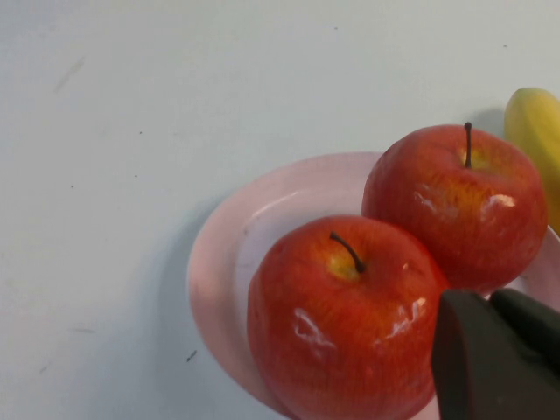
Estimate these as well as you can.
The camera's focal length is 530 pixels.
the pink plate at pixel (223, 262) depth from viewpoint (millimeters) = 278
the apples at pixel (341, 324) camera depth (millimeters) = 170
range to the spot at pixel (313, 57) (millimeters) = 466
